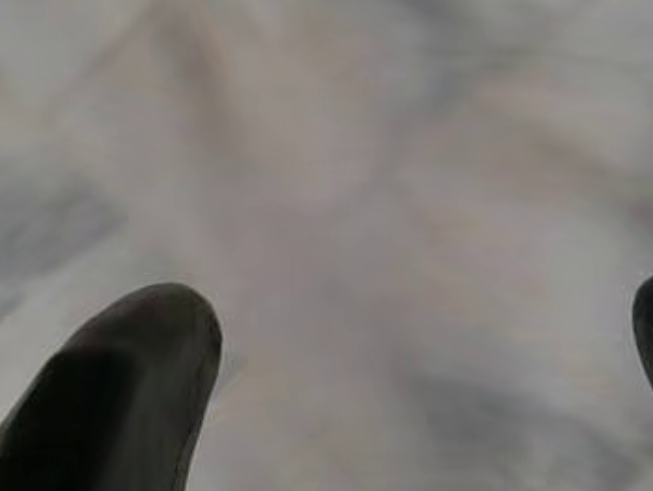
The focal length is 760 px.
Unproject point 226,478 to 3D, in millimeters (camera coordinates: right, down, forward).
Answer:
(-89, 208, 657)

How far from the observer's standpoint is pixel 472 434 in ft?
2.002

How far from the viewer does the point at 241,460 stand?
2.151 feet

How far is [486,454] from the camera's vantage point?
0.606 metres

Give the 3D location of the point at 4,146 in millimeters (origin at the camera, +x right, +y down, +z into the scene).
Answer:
(-341, -104, 793)

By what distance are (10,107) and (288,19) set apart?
309mm

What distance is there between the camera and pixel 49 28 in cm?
80.6

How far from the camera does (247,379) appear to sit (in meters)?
0.667

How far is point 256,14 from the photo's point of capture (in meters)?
0.789

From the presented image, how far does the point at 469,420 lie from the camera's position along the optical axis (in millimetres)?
612

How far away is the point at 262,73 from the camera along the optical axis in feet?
2.533

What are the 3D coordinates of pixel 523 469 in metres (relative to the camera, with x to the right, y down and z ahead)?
(0.157, 0.180, 0.597)

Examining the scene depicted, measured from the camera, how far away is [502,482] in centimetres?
60.0

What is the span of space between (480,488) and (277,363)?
0.658 feet
